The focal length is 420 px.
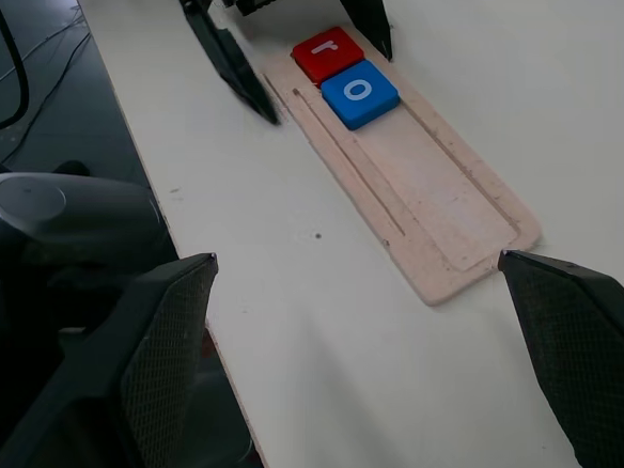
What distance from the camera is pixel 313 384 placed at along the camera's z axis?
166 millimetres

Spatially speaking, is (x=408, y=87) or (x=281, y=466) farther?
(x=408, y=87)

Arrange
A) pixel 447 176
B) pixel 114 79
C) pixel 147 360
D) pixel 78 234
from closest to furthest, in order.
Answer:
pixel 147 360
pixel 447 176
pixel 114 79
pixel 78 234

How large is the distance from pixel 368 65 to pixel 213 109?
9.1 cm

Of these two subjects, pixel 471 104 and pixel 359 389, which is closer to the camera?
pixel 359 389

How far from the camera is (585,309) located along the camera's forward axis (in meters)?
0.072

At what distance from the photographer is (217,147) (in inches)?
9.04

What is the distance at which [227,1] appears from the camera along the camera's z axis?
0.240 meters

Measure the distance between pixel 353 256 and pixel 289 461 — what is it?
85 millimetres

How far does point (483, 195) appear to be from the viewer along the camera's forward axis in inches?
7.41

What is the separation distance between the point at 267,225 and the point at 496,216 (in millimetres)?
104

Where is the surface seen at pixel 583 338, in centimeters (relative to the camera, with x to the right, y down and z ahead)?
(4.7, 1.8, 7.2)

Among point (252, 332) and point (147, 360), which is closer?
point (147, 360)

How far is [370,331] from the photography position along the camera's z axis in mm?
172

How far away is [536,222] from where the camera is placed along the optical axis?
175 mm

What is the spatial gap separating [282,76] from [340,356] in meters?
0.160

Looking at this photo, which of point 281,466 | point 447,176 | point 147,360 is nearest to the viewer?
point 147,360

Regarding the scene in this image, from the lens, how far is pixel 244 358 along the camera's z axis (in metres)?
0.176

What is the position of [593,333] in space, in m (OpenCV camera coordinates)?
(0.047, 0.017, 0.069)

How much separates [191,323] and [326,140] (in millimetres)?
153

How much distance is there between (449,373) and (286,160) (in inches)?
4.99

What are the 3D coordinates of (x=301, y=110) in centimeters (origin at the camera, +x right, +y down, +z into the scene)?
(-0.6, -6.8, 22.9)

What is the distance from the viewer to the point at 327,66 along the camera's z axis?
9.17 inches
